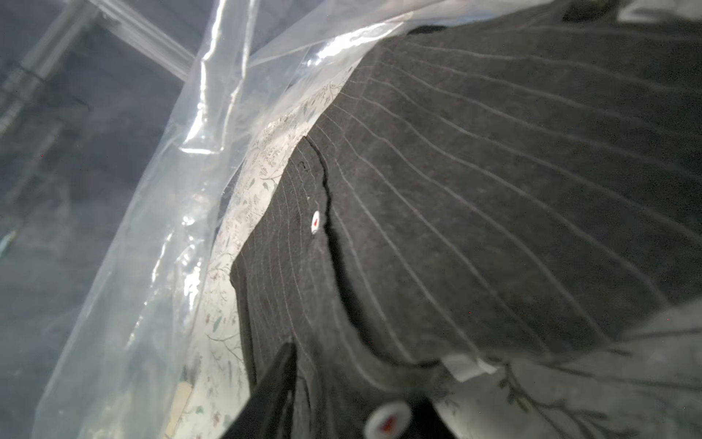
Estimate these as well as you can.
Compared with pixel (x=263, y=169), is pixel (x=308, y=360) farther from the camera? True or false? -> false
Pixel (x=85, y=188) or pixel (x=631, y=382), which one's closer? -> pixel (x=631, y=382)
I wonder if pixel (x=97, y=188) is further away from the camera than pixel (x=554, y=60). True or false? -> true
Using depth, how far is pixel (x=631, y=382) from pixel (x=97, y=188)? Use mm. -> 688mm
